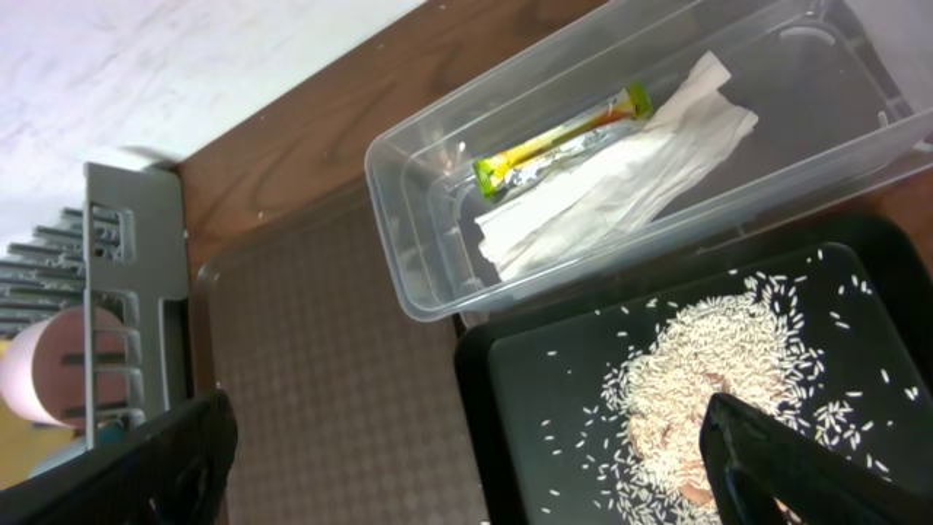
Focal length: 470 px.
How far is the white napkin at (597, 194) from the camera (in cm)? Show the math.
Real span ≈ 19.3 cm
Opposite edges: (497, 267), (728, 101)
Span in pixels = √((728 − 497)² + (267 − 101)²) = 284 px
Distance = focal length × real span / span in pixels = 470 × 19.3 / 284 = 31.9 cm
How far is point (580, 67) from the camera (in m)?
0.343
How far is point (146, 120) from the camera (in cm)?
50.3
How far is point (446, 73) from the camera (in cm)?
43.1
